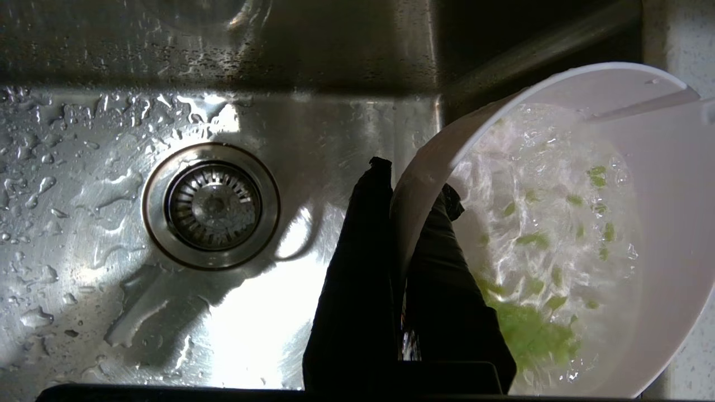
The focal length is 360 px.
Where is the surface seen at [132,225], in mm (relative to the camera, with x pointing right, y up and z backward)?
(-190, -16, -302)

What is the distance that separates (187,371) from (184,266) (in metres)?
0.094

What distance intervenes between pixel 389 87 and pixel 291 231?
0.165 metres

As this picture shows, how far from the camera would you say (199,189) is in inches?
12.75

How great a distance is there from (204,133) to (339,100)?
126 millimetres

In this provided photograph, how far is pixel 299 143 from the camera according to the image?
1.118 feet

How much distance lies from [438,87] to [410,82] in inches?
1.15

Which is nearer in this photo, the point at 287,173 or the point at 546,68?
the point at 546,68

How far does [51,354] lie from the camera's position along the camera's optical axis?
28.8 centimetres

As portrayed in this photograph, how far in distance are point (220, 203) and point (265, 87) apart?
4.42 inches

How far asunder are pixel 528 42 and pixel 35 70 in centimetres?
35.4

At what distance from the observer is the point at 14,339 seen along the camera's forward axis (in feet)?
0.916

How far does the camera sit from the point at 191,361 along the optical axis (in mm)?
323

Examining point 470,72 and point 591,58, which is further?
point 470,72

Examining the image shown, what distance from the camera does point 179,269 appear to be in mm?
318

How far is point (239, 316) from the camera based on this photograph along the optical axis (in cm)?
33.3

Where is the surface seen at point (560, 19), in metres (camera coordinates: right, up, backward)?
(0.119, 0.111, -0.213)

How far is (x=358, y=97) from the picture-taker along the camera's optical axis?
1.150ft

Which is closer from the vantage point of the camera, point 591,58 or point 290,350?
point 591,58

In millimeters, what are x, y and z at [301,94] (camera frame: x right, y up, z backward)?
(-54, 105, -337)

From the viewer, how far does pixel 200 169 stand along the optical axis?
322mm
